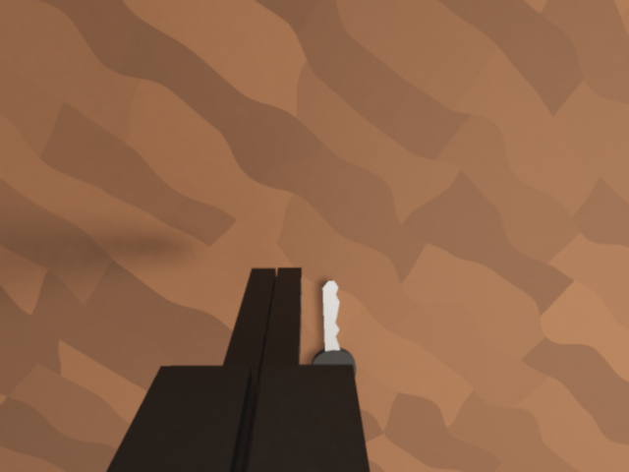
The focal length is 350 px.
[request] Work out how far the spot at (67, 333) is from the camera's viewpoint.
[reply] 152 millimetres
[request] I want to know how far the spot at (530, 336) is from the key at (331, 331).
[reply] 93 millimetres
[request] Not the pixel distance, the real one: how far is the spot at (16, 176) from the spot at (67, 333)?
[reply] 69 millimetres
[request] Which sits further from the lens, the spot at (530, 336) or the spot at (100, 53)?
[reply] the spot at (530, 336)
[request] Quick one: depth of the key at (331, 331)?
[reply] 153 millimetres
[request] Is the spot at (550, 327) less than 70 millimetres out from the lens?
[reply] no
[request] Estimate the camera's range to the spot at (416, 252).
[reply] 149 millimetres
